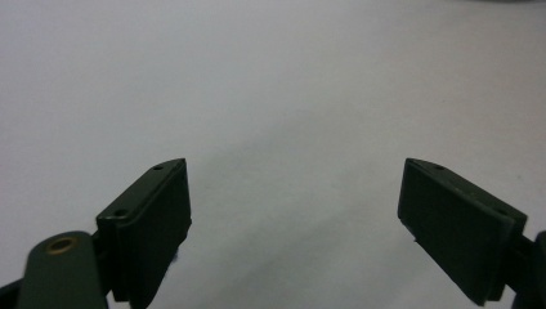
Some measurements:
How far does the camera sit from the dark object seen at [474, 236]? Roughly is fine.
82 millimeters
